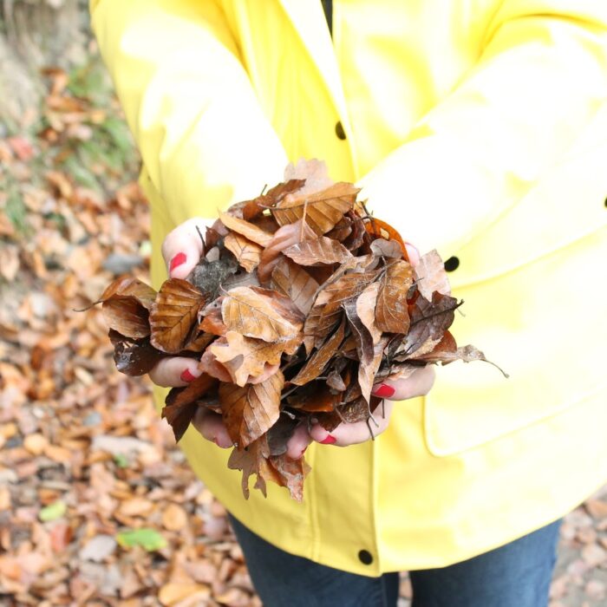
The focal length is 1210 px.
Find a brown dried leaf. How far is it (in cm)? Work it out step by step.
Position in the image: (250, 355)
Edges: (216, 358), (296, 349)
Size in the image = sqrt((296 - 216)^2 + (358 - 349)^2) = 81 px
Physical size ≈ 5.1 cm
Depth = focal length * physical size / size in the image = 1210 * 5.1 / 81 = 76.2 cm
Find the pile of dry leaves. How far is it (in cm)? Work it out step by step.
Position in the image: (288, 319)
Edges: (127, 374), (444, 270)
Size in the image = sqrt((444 - 127)^2 + (374 - 270)^2) = 334 px
Physical size ≈ 22.2 cm
Depth = focal length * physical size / size in the image = 1210 * 22.2 / 334 = 80.4 cm
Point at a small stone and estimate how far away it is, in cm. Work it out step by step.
Position in the image: (121, 263)
Edges: (103, 265), (142, 260)
Size in the image = sqrt((142 - 103)^2 + (265 - 260)^2) = 39 px
Physical size ≈ 7.0 cm
Depth = focal length * physical size / size in the image = 1210 * 7.0 / 39 = 217.2 cm
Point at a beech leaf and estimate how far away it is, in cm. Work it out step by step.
Position in the image: (317, 207)
Edges: (274, 217), (355, 198)
Size in the image = sqrt((355 - 274)^2 + (217 - 198)^2) = 83 px
Physical size ≈ 5.7 cm
Depth = focal length * physical size / size in the image = 1210 * 5.7 / 83 = 83.1 cm
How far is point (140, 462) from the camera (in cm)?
181.8
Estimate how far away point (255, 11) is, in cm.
93.7
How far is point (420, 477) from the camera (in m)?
0.954
